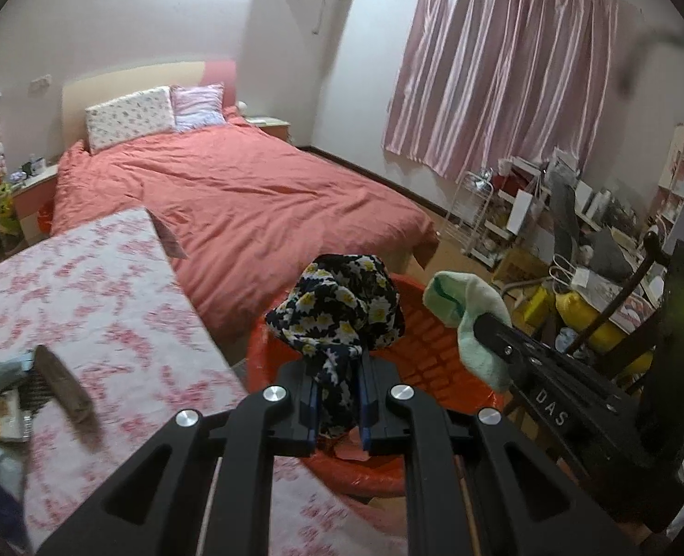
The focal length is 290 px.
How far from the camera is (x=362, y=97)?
2385 millimetres

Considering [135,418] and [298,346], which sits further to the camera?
[135,418]

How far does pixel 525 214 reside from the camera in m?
1.428

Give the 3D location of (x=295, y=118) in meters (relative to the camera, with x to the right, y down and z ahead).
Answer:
(-0.487, -1.689, 2.661)

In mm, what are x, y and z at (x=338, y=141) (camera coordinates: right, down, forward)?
(-34, -1445, 2787)

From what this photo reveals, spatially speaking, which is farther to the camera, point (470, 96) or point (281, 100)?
point (281, 100)

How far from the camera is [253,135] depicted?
1657 mm

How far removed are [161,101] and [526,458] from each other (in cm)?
230.5

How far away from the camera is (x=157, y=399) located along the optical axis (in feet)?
0.594

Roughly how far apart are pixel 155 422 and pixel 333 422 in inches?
6.74

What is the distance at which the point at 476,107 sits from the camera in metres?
1.716

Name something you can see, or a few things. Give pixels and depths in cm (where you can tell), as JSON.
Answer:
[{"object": "red basket", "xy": [438, 343], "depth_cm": 37.8}, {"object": "pink flowered cover", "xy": [89, 293]}, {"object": "sock", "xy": [469, 320], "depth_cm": 17.9}, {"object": "red quilt", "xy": [248, 190], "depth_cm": 105.7}]

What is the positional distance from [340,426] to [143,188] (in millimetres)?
1258

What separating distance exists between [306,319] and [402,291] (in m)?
0.285

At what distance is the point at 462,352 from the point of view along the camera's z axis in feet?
0.574

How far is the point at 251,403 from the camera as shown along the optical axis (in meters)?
0.071

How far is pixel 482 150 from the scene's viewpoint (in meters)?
1.829

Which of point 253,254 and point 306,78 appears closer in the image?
point 253,254
